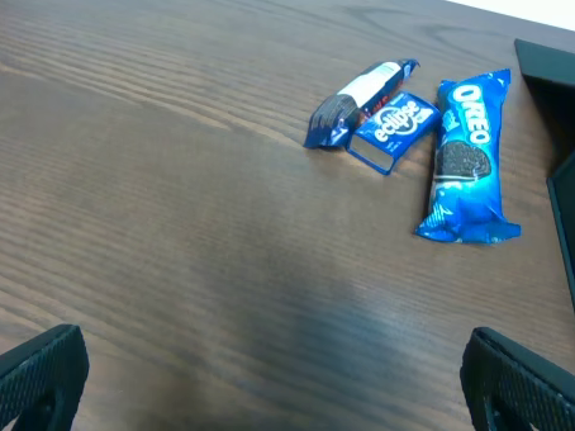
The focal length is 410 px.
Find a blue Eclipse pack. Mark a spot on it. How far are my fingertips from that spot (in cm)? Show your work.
Where the fingertips would meet: pixel (267, 349), depth ~ 9.5 cm
Blue Eclipse pack: pixel (408, 118), depth ~ 31.6 cm
Ahead = object depth - fingertip depth = 31.6 - 9.5 = 22.1 cm
Right of the fingertips ~ 10.6 cm
Down from the fingertips ~ -10.0 cm
Total distance = sqrt(ahead**2 + right**2 + down**2) = sqrt(22.1**2 + 10.6**2 + (-10.0)**2) = 26.5 cm
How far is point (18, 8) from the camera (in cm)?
39.4
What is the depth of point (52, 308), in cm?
21.4
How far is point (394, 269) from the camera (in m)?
0.254
